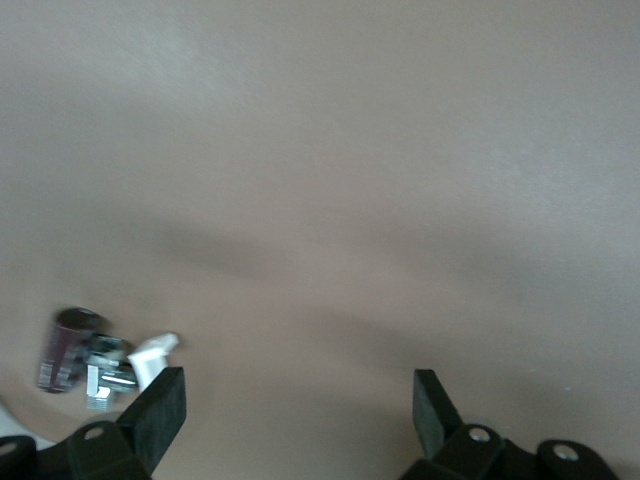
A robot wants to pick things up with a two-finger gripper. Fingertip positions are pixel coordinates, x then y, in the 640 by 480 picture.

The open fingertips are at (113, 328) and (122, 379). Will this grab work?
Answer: No

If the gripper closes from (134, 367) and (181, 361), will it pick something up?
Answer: Yes

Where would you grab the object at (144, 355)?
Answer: [[133, 333], [178, 365]]

